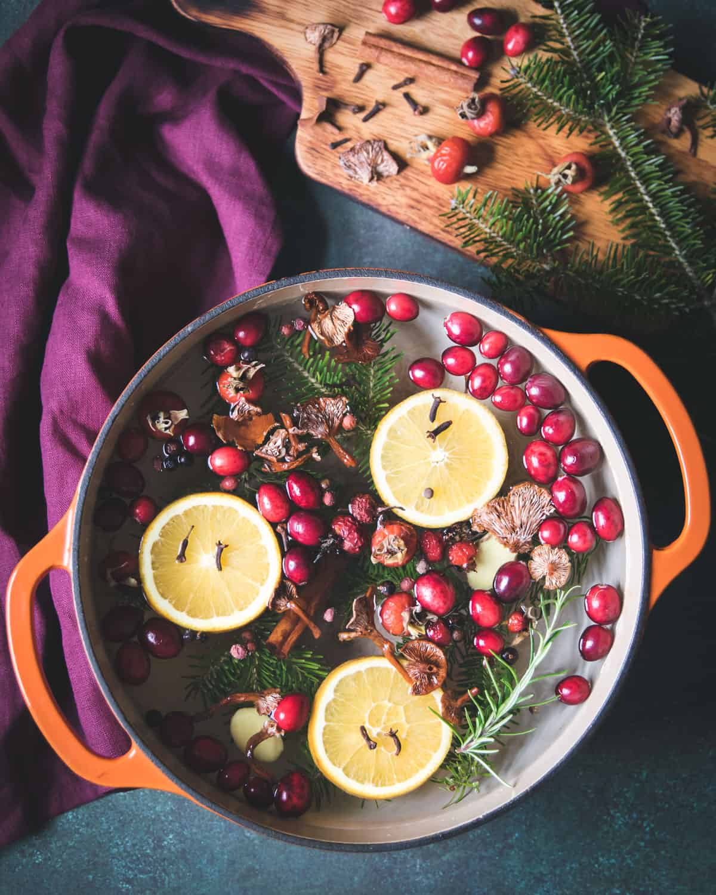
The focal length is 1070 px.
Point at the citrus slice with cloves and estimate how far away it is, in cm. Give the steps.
Position in the image: (379, 724)
Edge pixels: (322, 683), (428, 778)
Span in the image = √((428 - 322)² + (778 - 683)²) = 142 px
Actual span ≈ 7.1 cm
Depth = focal length · actual span / span in the image = 1070 · 7.1 / 142 = 53.5 cm
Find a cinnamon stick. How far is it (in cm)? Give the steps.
Position in the image: (417, 62)
Edge pixels: (361, 42), (474, 83)
Span in the image = √((474 - 361)² + (83 - 42)²) = 120 px
Actual span ≈ 6.3 cm
Depth = focal length · actual span / span in the image = 1070 · 6.3 / 120 = 56.2 cm
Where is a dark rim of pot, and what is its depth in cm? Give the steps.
Position in the image: (340, 277)
Edge pixels: (322, 272), (394, 849)
Span in the image = √((394 - 322)² + (849 - 272)²) = 581 px
Actual span ≈ 27.9 cm
Depth = focal length · actual span / span in the image = 1070 · 27.9 / 581 = 51.4 cm
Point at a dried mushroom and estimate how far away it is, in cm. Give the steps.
Position in the image: (515, 515)
Edge pixels: (475, 531), (551, 497)
Span in the image = √((551 - 475)² + (531 - 497)²) = 83 px
Actual span ≈ 4.1 cm
Depth = focal length · actual span / span in the image = 1070 · 4.1 / 83 = 52.9 cm
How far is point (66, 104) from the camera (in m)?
0.589
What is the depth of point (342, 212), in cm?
61.3
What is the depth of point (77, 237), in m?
0.586
